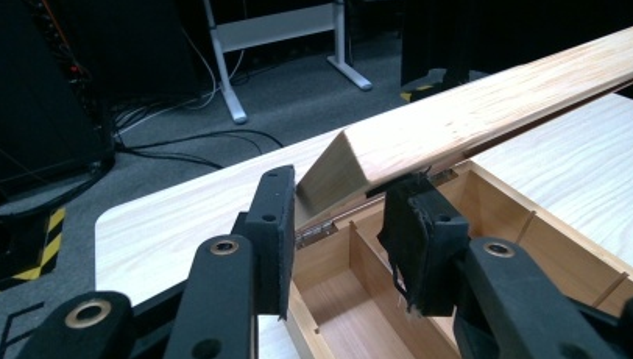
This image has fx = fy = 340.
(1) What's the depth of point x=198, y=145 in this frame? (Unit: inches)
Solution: Point x=198, y=145 sits about 65.9 in away.
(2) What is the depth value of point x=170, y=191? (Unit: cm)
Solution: Close to 45.4 cm.
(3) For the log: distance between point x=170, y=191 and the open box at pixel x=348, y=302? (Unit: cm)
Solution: Close to 28.4 cm.
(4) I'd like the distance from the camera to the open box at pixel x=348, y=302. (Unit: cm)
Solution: Estimated at 31.2 cm.
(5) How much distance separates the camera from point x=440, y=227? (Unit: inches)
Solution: It's about 2.9 in away.
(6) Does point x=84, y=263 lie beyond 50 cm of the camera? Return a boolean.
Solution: True
